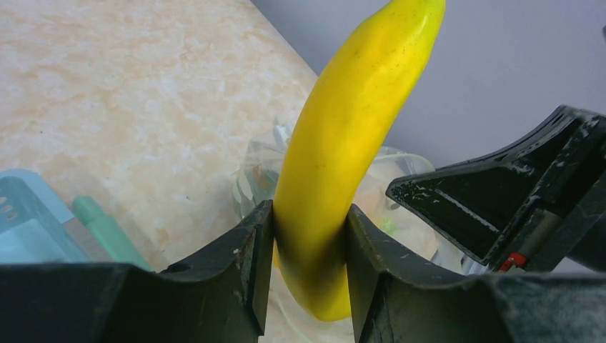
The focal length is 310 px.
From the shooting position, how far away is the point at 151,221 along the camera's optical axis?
362mm

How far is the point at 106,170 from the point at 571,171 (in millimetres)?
432

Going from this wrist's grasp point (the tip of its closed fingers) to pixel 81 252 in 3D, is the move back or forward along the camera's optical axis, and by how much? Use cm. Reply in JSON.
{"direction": "forward", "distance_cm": 11.2}

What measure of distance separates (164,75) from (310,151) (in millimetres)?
454

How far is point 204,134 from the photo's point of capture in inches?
17.88

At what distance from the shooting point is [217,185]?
422 mm

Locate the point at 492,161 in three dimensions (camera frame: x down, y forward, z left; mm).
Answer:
(-6, 187, -112)

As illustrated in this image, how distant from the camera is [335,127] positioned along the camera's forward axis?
105 millimetres

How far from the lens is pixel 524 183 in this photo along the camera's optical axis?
0.571 feet

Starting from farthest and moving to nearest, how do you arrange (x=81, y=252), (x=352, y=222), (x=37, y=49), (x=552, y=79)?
(x=552, y=79)
(x=37, y=49)
(x=81, y=252)
(x=352, y=222)

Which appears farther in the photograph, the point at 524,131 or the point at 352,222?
the point at 524,131

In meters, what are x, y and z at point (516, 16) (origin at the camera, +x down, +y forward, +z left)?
(-0.223, 0.439, -0.300)

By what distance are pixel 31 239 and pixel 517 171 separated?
418 millimetres

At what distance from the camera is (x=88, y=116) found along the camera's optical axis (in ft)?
1.28

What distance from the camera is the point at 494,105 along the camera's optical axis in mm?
503

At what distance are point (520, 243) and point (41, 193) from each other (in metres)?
0.35

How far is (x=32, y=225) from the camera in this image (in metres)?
0.31

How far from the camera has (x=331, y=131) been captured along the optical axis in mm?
106

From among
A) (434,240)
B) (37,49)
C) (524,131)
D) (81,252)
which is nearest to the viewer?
(81,252)

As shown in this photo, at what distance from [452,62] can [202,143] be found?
42.8cm

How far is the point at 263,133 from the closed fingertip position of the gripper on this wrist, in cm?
37.2

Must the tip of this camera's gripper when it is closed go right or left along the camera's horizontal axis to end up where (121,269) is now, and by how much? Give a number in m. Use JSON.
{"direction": "left", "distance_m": 0.021}

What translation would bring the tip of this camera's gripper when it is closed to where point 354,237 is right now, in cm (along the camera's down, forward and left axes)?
(0.3, -4.4, -1.6)

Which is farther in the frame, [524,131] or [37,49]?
[524,131]

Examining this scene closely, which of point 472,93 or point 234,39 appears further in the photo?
point 234,39

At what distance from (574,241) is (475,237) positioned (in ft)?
0.17

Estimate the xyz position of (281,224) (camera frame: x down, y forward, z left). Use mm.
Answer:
(21, 124, 11)
